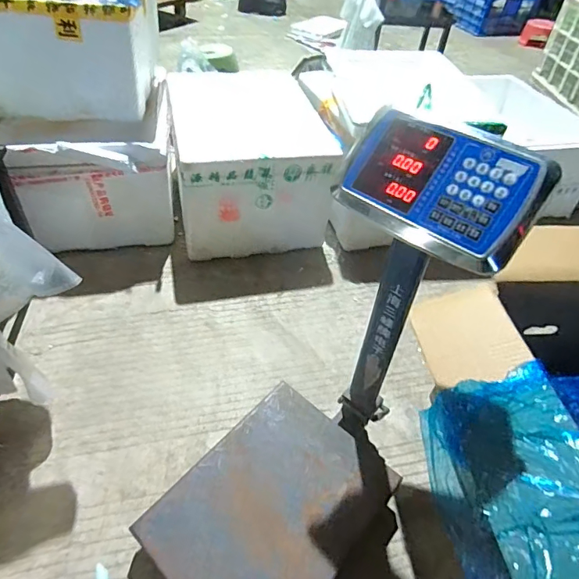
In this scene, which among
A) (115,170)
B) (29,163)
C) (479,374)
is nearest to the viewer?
(479,374)

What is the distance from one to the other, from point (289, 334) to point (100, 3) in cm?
94.3

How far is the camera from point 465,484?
0.624 meters

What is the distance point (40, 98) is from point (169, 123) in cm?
34.5

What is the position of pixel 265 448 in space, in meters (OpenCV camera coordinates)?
(-0.049, 0.309, 0.876)

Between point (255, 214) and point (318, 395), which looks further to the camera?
point (255, 214)

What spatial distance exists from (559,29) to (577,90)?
1.104 ft

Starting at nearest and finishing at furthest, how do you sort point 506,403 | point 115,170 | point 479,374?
point 506,403
point 479,374
point 115,170

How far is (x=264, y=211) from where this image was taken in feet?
4.118

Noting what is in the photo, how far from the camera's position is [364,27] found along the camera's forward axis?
6.476 feet

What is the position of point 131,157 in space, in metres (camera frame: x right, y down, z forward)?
(-0.426, -0.356, 1.135)

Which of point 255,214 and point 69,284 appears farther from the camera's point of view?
point 255,214

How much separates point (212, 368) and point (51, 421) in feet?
1.236

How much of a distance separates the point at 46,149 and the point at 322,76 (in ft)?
3.026

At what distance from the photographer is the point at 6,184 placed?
1.037m

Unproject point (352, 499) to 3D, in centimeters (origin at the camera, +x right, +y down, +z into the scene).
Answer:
(11.3, 37.9, 82.8)

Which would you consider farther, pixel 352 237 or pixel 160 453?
pixel 352 237

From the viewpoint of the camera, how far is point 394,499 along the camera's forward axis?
3.091 feet

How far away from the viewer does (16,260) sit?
69.4cm

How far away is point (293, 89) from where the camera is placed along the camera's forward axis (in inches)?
59.12

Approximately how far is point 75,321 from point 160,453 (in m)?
0.455

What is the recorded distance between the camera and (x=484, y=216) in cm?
53.1

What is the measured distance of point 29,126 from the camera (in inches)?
45.15
